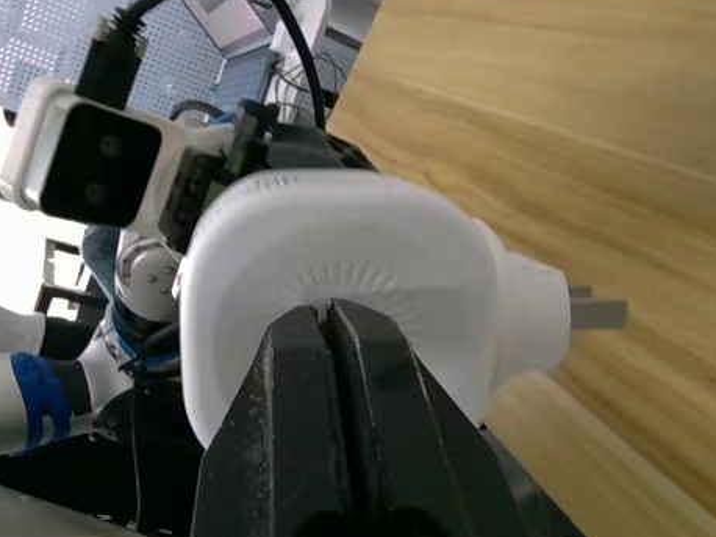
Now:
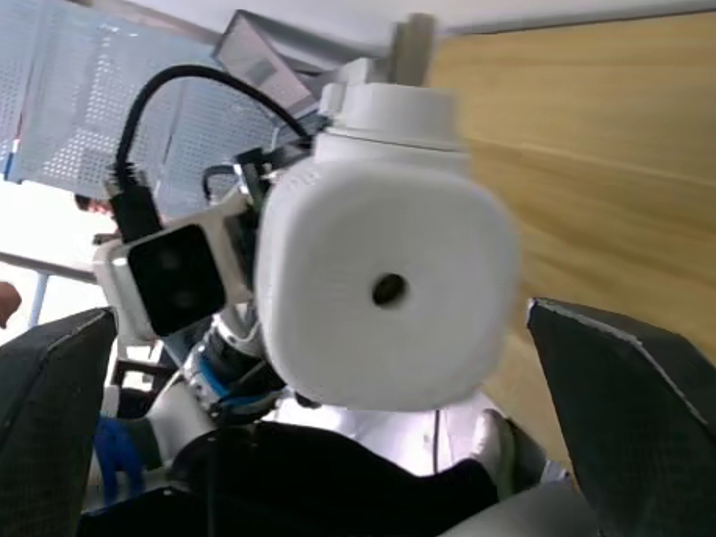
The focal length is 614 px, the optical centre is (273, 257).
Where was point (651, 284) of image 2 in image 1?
[598, 261]
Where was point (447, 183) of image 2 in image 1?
moved
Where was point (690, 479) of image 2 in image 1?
on the gripper
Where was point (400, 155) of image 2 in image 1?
moved
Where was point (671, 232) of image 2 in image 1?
[624, 211]
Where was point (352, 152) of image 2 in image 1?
moved
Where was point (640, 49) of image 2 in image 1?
[613, 19]
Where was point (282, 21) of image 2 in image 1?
out of view
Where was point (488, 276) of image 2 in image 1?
moved
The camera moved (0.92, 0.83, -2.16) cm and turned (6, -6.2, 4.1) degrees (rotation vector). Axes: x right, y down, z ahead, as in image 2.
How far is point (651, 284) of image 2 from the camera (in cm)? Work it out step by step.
Match in image 1: (598, 261)
Lens distortion: small
Corrected for the turn = (598, 261) rotated by (-6, 6.2, -4.1) degrees = (692, 301)
Disparity in x = 692 - 651 = 41 px
Pixels from centre = 692 - 273 = 419 px
Depth = (focal length × move right - pixels from centre × move ahead) / disparity = (614 × 0.92 - 419 × (-2.16)) / 41 = (564.88 - (-905.04)) / 41 = 1469.92 / 41 = 35.9 cm
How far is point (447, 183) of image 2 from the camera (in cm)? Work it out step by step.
Match in image 1: it moved, so can't triangulate
Depth ≈ 11.7 cm
